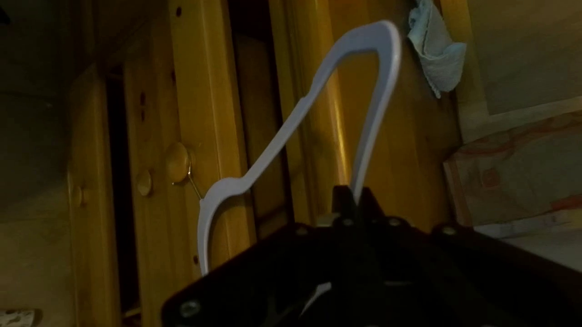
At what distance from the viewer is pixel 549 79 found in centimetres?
50.6

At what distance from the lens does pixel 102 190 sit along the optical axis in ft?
2.135

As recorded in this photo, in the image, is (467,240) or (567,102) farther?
(567,102)

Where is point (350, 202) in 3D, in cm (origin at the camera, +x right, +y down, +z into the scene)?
(2.5, 1.7, 14.8)

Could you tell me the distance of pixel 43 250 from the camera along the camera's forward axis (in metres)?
0.827

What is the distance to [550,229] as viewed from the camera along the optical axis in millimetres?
432

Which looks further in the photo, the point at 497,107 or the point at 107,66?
the point at 107,66

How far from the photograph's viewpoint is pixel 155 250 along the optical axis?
21.74 inches

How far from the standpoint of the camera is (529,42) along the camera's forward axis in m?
0.523

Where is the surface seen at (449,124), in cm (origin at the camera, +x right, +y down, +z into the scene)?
(25.3, -6.6, 54.0)

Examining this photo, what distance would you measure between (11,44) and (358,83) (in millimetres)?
944

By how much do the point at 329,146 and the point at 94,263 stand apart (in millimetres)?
623

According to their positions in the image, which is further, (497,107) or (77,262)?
(77,262)

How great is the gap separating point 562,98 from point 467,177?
206mm

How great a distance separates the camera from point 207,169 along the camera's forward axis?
345 millimetres

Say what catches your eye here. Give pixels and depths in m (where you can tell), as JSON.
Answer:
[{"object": "straight bar", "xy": [374, 118]}, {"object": "knob", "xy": [177, 162], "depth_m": 0.363}]

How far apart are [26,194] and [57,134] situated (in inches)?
6.60

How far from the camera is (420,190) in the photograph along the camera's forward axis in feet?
1.314
